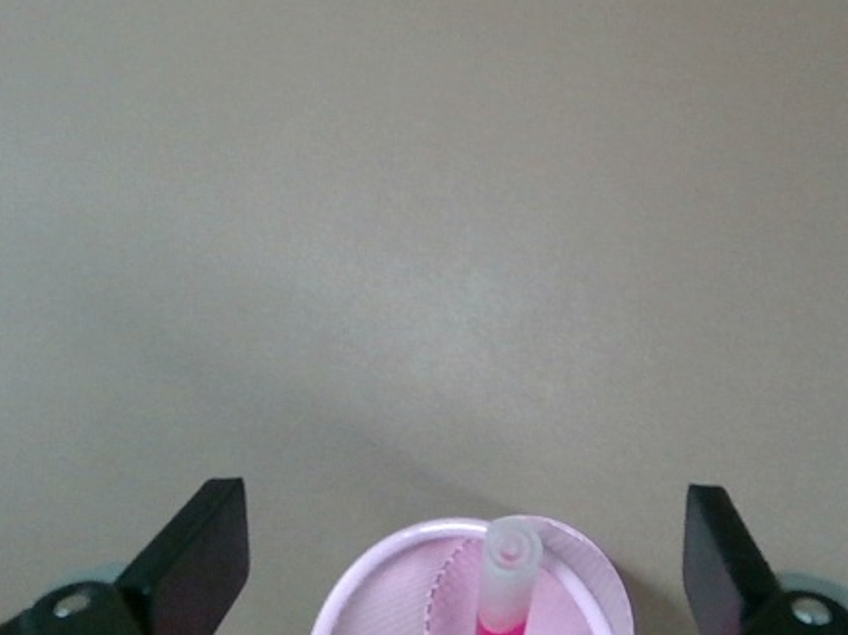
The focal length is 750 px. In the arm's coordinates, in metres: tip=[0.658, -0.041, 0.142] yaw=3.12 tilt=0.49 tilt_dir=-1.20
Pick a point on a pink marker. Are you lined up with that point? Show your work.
Pink marker: pixel (511, 547)
Spot straight below the gripper: (492, 529)
Error right in the picture ≈ 0.004 m
Error up in the picture ≈ -0.005 m
Picture right, in the arm's axes = (cos(yaw), sin(yaw)) = (cos(3.12), sin(3.12)) = (-1.000, 0.022)
Picture up, in the arm's axes = (-sin(yaw), cos(yaw)) = (-0.022, -1.000)
Move = error right × picture right + error up × picture up = 0.004 × (-1.000, 0.022) + (-0.005) × (-0.022, -1.000) = (-0.004, 0.005) m
Goal = tip + move = (0.658, -0.041) + (-0.004, 0.005) = (0.654, -0.036) m
Length of the move = √((-0.004)² + 0.005²) = 0.006 m
Lined up (within 0.02 m)? 0.006 < 0.02, so yes
